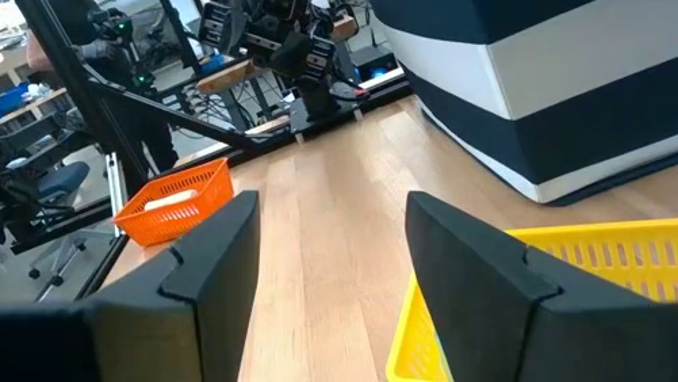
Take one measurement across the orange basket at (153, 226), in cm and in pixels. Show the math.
Real size: about 16.4 cm
Edge pixels: (116, 224), (232, 188)
Apparent size = sqrt((232 - 116)^2 + (224 - 188)^2) = 121 px
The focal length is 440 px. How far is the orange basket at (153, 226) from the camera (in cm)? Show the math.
Depth = focal length * real size / apparent size = 440 * 16.4 / 121 = 59.6 cm
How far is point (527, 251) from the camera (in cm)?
7.2
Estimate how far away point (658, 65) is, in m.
0.31
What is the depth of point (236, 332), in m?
0.08
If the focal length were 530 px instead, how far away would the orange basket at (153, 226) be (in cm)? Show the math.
Depth = focal length * real size / apparent size = 530 * 16.4 / 121 = 71.8 cm
